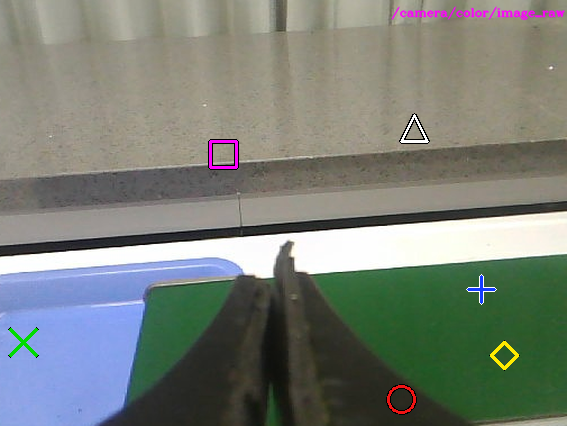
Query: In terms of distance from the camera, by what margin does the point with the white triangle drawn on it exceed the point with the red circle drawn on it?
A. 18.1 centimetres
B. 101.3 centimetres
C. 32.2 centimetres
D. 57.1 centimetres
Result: D
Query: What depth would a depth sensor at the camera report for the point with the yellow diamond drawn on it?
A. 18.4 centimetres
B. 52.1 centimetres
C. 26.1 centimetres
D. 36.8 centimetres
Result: D
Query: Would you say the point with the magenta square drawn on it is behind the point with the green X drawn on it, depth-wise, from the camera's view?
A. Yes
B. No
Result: A
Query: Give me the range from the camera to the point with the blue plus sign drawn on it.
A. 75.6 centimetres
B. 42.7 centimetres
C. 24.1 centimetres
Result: B
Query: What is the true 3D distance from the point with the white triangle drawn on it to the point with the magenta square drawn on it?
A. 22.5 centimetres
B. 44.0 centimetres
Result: A
